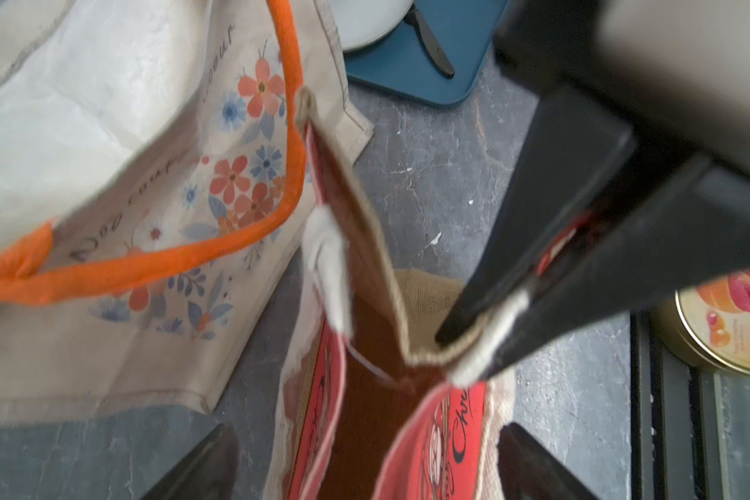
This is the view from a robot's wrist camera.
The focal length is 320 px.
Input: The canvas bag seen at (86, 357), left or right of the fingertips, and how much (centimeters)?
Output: Approximately 17.7cm to the left.
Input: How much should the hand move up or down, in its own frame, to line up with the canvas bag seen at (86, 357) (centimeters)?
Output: Move 5.6cm down.
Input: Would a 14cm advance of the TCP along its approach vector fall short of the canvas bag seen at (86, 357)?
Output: nope
